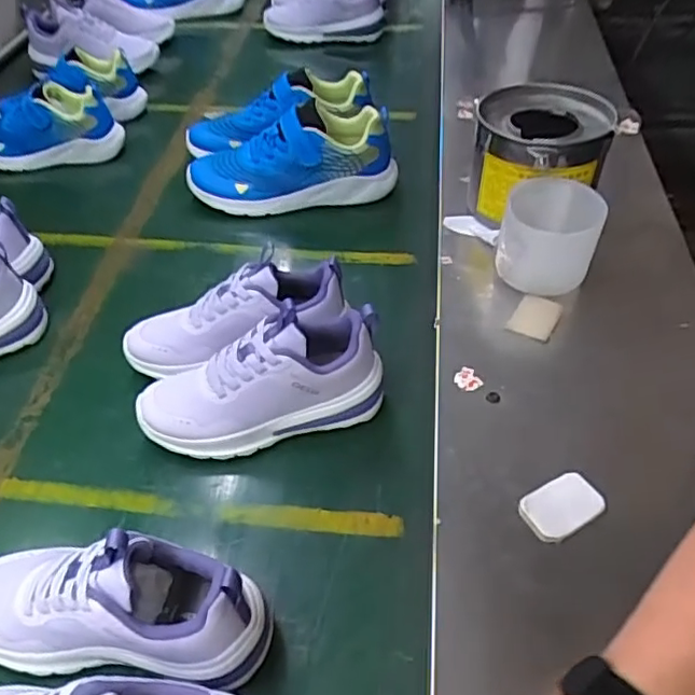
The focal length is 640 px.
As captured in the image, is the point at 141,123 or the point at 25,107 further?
the point at 141,123

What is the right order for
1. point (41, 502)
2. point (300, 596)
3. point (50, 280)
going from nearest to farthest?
1. point (300, 596)
2. point (41, 502)
3. point (50, 280)

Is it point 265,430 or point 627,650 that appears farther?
point 265,430

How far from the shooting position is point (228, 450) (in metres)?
0.544

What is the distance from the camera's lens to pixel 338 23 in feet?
3.768

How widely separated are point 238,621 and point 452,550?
0.161m

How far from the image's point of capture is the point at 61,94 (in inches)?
33.83

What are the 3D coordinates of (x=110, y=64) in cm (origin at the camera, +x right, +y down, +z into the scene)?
(-33.7, -40.2, 91.8)

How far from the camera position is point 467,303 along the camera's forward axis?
2.135 ft

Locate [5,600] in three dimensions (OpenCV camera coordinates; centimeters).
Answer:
(-22.7, 16.8, 41.1)

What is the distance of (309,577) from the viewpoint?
47.9cm

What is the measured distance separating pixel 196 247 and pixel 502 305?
14.27 inches

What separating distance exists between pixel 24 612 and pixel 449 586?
28.0 cm

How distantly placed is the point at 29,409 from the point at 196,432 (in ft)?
0.595

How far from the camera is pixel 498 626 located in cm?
41.8

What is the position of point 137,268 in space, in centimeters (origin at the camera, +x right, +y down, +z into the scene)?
(-24.6, -9.2, 74.5)

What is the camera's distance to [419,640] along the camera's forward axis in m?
0.445

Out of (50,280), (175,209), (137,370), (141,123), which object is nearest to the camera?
(137,370)

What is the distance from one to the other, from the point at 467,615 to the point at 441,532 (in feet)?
0.212

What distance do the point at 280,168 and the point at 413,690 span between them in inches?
22.88

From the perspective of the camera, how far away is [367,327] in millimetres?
543

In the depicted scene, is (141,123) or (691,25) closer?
(141,123)

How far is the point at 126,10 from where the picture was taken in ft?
3.627
